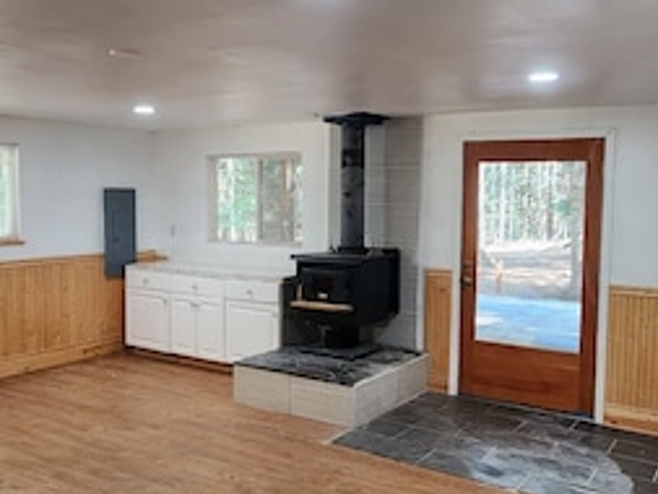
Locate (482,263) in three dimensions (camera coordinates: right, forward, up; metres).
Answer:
(1.14, 5.40, -0.13)

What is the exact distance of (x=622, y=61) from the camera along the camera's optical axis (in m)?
3.24

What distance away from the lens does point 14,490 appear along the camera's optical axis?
362cm

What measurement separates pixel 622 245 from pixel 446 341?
1.47m

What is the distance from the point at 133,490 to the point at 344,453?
4.00 ft

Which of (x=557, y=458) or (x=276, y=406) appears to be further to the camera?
(x=276, y=406)

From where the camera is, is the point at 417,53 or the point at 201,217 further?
the point at 201,217

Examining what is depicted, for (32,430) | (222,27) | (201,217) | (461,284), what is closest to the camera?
(222,27)

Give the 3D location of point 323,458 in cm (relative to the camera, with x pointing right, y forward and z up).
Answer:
(-3, 413, -121)

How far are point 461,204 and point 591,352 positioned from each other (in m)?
1.38

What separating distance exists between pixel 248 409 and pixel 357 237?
1.52 m

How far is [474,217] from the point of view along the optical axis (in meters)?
5.38

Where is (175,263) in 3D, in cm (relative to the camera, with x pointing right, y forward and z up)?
(-146, 682, -16)

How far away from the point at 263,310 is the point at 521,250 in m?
2.05

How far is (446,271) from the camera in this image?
5520mm

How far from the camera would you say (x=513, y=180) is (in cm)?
523

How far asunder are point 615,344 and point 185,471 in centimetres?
292

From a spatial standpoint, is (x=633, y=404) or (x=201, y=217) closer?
(x=633, y=404)

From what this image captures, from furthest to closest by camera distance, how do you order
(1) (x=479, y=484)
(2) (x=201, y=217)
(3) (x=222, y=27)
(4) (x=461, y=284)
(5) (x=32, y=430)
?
1. (2) (x=201, y=217)
2. (4) (x=461, y=284)
3. (5) (x=32, y=430)
4. (1) (x=479, y=484)
5. (3) (x=222, y=27)

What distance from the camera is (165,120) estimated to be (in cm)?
609

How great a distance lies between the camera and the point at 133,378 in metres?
5.87

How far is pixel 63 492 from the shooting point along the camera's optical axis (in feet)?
11.8

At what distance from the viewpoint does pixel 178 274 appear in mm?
6285
